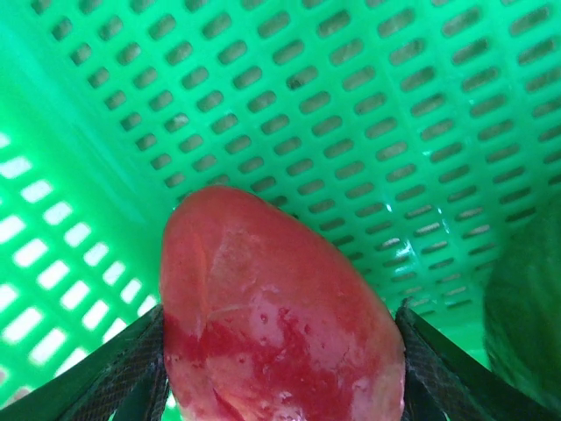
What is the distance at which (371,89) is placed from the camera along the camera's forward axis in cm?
9.2

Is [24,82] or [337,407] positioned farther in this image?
[24,82]

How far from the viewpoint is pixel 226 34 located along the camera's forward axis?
9.0 cm

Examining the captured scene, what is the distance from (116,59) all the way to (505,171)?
0.115 metres

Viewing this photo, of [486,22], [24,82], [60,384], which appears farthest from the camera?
[24,82]

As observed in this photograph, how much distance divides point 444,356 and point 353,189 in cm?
5.4

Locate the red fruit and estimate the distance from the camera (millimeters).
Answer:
(272, 324), 75 millimeters

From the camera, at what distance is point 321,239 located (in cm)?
9.1

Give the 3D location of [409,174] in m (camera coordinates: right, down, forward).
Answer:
(0.039, -0.010, 0.102)

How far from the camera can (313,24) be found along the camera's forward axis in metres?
0.086

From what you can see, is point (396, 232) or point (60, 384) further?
point (396, 232)

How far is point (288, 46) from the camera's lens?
8.9 cm

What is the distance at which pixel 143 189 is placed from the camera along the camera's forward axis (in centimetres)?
11.7

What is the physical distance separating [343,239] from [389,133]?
37 millimetres

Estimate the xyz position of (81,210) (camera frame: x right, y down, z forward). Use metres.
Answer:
(-0.069, 0.001, 0.121)

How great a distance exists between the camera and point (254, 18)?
0.087 m

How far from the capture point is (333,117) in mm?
97
